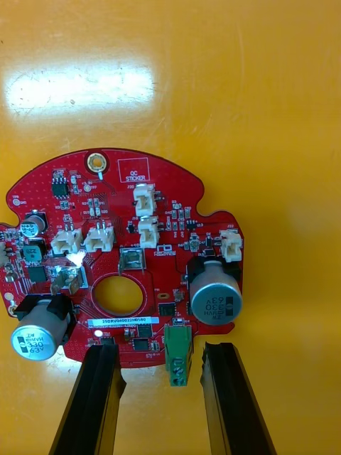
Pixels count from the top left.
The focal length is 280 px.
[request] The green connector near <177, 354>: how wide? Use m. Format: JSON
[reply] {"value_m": 0.010}
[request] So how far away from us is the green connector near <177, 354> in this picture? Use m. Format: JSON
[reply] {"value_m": 0.101}
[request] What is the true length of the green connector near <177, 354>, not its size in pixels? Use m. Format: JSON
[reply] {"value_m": 0.021}
